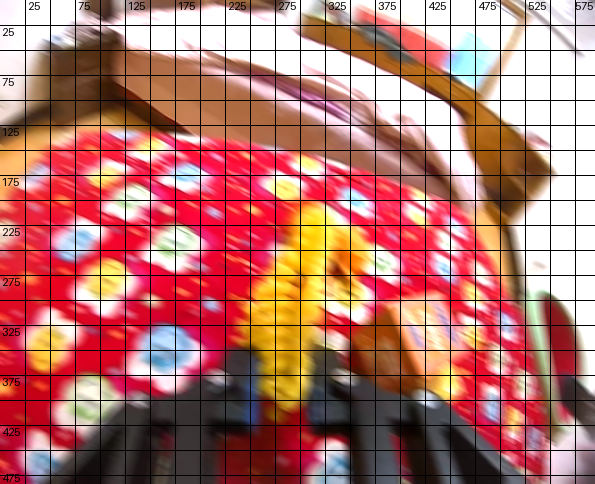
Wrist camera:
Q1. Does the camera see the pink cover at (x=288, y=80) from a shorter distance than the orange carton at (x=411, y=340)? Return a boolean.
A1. False

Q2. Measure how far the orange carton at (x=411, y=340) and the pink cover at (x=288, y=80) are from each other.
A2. 87.9 centimeters

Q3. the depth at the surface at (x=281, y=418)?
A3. 11.3 centimeters

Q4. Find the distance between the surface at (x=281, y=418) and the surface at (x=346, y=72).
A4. 134.0 centimeters

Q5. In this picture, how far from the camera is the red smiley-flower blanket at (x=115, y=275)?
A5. 13.4 centimeters

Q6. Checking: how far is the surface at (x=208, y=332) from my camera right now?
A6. 13.3 centimeters

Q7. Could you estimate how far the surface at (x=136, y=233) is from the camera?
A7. 15.7 centimeters

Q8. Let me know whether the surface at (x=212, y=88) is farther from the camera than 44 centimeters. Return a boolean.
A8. True

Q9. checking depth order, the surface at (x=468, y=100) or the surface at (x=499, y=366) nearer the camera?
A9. The surface at (x=499, y=366)

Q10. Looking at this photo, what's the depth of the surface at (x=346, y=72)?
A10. 107.5 centimeters

